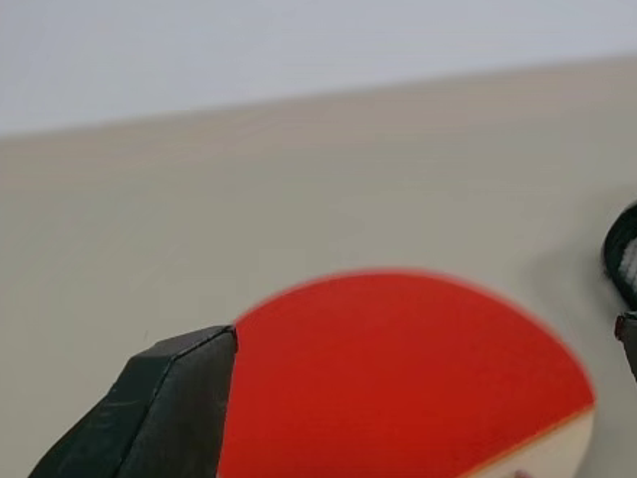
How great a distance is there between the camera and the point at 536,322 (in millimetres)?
234

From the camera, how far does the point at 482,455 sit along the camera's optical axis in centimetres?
18.3

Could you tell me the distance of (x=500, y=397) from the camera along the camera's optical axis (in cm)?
20.2

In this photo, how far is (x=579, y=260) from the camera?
0.30m

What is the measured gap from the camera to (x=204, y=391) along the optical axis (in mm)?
86

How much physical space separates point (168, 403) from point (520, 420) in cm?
15.6

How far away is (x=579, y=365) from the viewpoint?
21.1cm

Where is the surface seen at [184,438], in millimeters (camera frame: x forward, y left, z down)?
(76, 18, 27)

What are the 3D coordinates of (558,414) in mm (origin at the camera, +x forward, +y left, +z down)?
(194, -86, 63)

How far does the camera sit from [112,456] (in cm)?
6.3

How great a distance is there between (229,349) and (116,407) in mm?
31

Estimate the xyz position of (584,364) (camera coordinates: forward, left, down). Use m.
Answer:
(0.228, -0.112, 0.053)

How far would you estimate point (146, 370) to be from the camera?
7.8 cm

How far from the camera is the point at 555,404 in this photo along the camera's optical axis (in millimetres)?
198
